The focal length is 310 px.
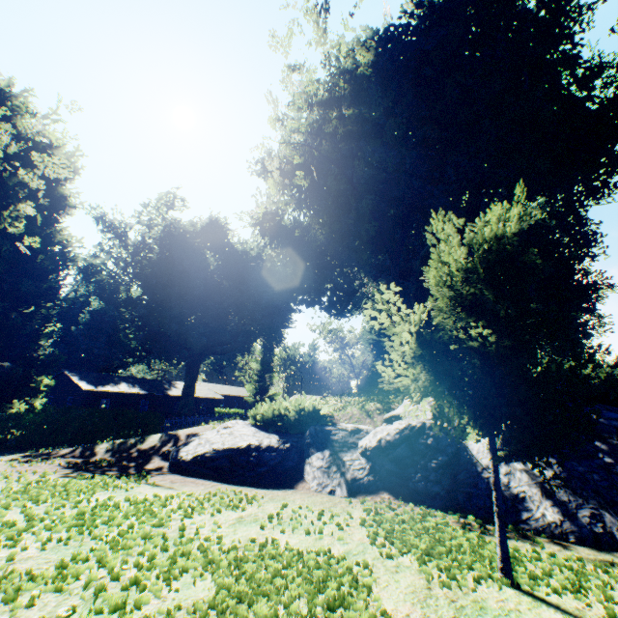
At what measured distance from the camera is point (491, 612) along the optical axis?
319cm

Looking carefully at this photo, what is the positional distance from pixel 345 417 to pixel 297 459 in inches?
96.0

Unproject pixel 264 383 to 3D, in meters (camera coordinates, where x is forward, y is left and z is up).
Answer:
(69.94, 10.16, -16.94)

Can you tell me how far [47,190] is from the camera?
23906 mm

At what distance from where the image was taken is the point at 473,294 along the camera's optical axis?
4406 mm

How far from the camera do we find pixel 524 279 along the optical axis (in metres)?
4.55

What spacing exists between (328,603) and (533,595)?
242cm

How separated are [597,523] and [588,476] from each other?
1.01m

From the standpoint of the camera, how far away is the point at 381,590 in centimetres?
349

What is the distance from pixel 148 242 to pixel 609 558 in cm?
4368

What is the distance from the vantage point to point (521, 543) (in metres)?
4.97

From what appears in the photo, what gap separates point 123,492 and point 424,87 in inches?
875

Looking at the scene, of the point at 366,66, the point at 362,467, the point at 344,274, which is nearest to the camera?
the point at 362,467

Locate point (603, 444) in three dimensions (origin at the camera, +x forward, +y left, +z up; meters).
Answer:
(6.58, -6.28, -2.89)

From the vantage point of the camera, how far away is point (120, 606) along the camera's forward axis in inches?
116

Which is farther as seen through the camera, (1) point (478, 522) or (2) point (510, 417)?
(1) point (478, 522)

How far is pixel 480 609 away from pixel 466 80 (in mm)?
22882

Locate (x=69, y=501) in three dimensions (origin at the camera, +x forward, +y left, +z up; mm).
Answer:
(5812, 4514, -3624)

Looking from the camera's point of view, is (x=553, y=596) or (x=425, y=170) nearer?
(x=553, y=596)

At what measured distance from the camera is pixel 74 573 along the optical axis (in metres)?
3.42

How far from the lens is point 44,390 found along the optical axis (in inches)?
882

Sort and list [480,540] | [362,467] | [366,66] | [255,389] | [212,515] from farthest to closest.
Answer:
[255,389]
[366,66]
[362,467]
[212,515]
[480,540]

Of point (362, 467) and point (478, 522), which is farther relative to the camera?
point (362, 467)
